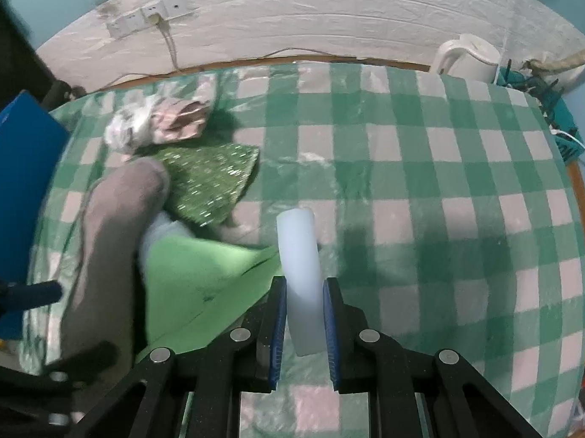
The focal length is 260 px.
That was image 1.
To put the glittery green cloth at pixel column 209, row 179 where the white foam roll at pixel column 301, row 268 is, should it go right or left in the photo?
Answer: right
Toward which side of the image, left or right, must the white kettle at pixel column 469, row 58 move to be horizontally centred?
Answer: left
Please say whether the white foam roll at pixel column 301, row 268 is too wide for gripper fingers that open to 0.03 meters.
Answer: nope
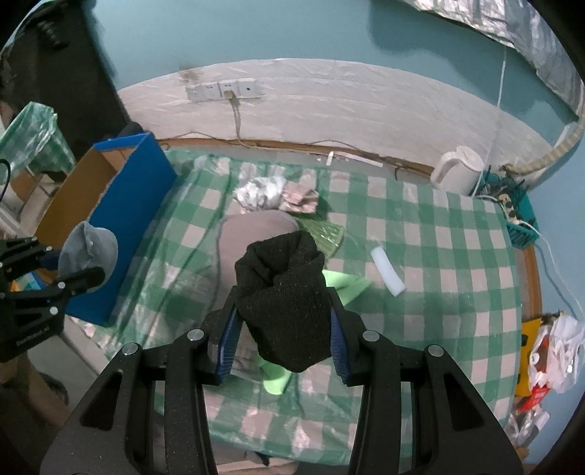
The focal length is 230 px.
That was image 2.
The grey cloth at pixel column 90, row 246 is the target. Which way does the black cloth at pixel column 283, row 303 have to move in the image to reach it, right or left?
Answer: left
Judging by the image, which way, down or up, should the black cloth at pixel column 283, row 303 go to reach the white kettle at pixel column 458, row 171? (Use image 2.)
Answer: up
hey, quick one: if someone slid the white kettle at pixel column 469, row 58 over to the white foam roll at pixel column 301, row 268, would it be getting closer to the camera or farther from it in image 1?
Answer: closer
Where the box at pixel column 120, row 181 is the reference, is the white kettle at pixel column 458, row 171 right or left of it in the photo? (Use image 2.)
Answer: right
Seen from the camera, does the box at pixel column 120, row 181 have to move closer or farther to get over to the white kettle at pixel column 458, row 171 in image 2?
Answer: farther
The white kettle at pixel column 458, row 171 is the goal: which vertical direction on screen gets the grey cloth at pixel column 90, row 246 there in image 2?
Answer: up
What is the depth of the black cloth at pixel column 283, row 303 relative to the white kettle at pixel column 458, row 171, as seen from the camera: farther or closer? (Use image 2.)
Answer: closer
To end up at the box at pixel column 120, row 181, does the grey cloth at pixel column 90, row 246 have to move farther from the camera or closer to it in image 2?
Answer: farther
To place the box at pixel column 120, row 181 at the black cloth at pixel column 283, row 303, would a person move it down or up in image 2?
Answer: down
